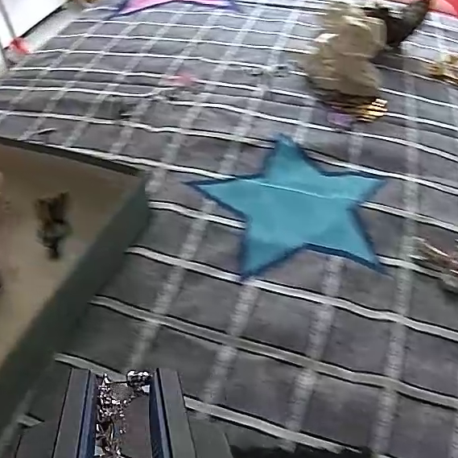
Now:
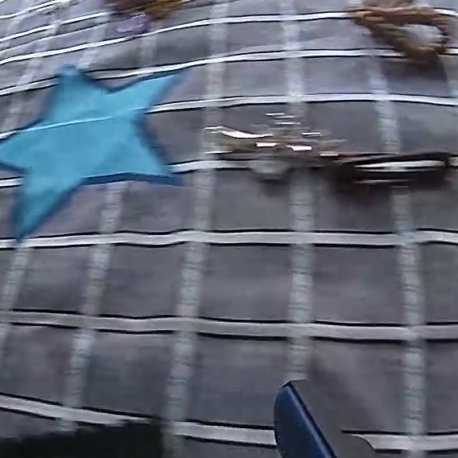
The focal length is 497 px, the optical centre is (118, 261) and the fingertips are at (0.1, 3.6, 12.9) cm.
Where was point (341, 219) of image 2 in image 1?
out of view
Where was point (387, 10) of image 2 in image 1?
out of view
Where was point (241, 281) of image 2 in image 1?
[427, 360]
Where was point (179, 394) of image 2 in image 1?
[383, 434]
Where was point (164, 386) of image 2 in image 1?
[373, 427]
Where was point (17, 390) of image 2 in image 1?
[241, 407]
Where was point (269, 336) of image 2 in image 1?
[443, 405]
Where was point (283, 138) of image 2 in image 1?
out of view
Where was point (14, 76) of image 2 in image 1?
[227, 124]
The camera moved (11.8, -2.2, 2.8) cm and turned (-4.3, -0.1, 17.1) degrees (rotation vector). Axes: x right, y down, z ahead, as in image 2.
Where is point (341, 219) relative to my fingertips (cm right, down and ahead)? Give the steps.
Match in image 1: out of view, so can't triangulate
Estimated depth ~ 18.6 cm
Right of the camera ~ 9.0 cm
Down from the camera ~ -1.7 cm
Offset = (right, down, depth) - fingertips = (9.0, -1.7, 18.6) - (0.1, 3.6, 12.9) = (8.9, -5.3, 5.7) cm
Is that point where the fingertips would close? no
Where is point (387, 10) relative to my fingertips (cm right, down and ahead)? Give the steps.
Match in image 1: out of view, so can't triangulate
Estimated depth ~ 21.8 cm
Right of the camera ~ 14.8 cm
Down from the camera ~ -13.8 cm
Offset = (right, down, depth) - fingertips = (14.8, -13.8, 21.8) - (0.1, 3.6, 12.9) = (14.7, -17.4, 8.9) cm
Is that point where the fingertips would close? no
